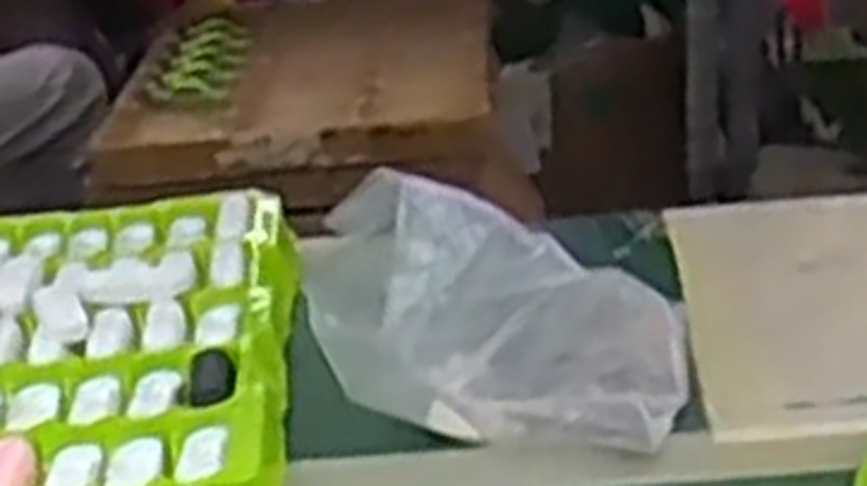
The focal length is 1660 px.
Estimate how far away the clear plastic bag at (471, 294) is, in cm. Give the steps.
Endpoints: (301, 253), (689, 398)
Real size: about 19.9 cm
Apparent size = sqrt((689 - 301)^2 + (398 - 253)^2) = 414 px
Depth = focal length * real size / apparent size = 1660 * 19.9 / 414 = 79.8 cm
